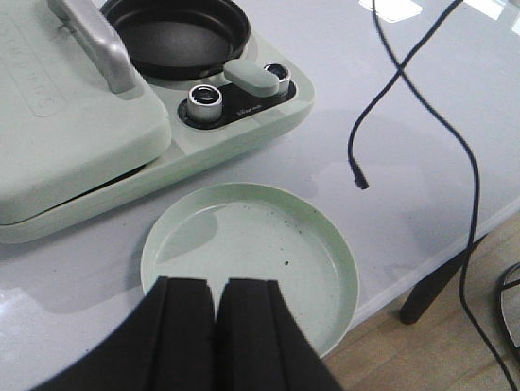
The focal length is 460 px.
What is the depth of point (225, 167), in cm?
49.0
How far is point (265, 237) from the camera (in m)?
0.433
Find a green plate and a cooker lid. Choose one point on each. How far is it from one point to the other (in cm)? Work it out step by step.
Green plate: at (331, 285), depth ≈ 40.7 cm
Cooker lid: at (26, 84), depth ≈ 38.4 cm
Difference in the image plane ≈ 30.7 cm
Depth difference = 40.7 - 38.4 = 2.3 cm
Straight-line distance = √(difference in the image plane² + depth difference²) = √(30.7² + 2.3²) = 30.8 cm
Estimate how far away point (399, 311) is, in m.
1.305
